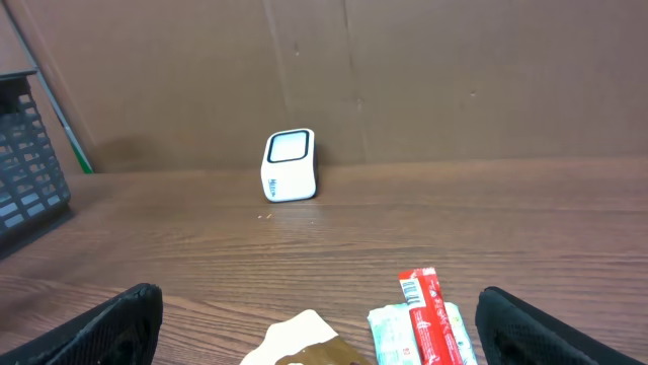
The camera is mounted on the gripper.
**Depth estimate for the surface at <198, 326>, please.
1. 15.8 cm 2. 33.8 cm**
2.

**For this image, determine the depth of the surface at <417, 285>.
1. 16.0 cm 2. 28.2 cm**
2.

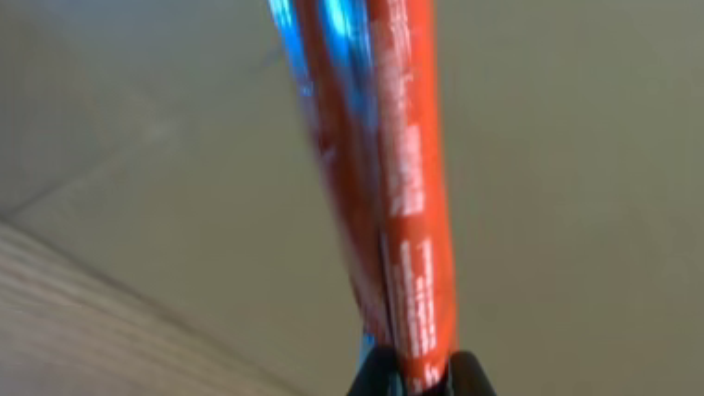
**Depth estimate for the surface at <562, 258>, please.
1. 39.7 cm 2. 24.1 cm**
1.

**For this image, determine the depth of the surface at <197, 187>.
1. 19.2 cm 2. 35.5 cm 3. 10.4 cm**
2.

